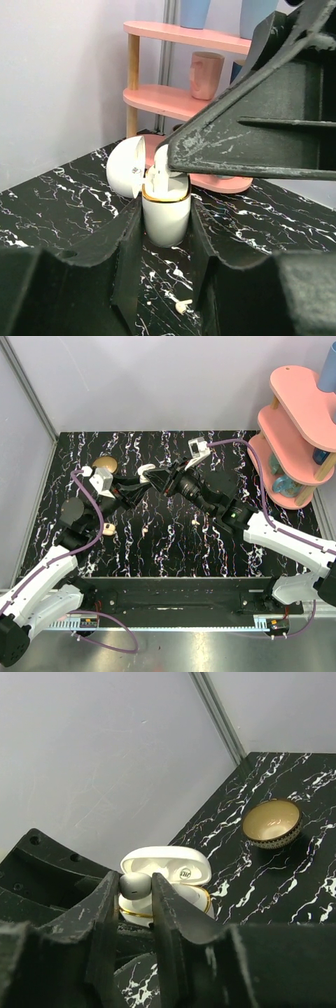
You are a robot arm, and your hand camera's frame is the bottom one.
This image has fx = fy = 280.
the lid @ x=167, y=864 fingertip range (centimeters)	2.0
